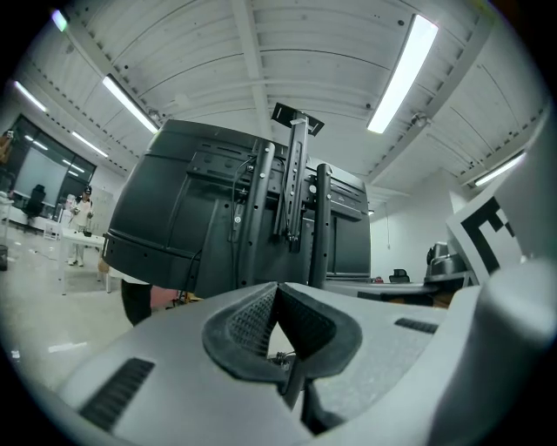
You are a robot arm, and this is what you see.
Going straight from the surface at [304, 222] to the surface at [358, 257] covers 34.8 cm.
How much farther the surface at [328, 118] is than the surface at [304, 222] from the camera: 95.9 cm.
For the surface at [268, 219] versus the surface at [184, 307], closer to the camera is the surface at [184, 307].
Comparing the surface at [358, 257] and the surface at [244, 196], the more distant object is the surface at [358, 257].
The straight-line distance between the surface at [183, 238] and the surface at [328, 118] is 204.9 cm.
The distance from the camera to the surface at [183, 238] is 35.1 cm.
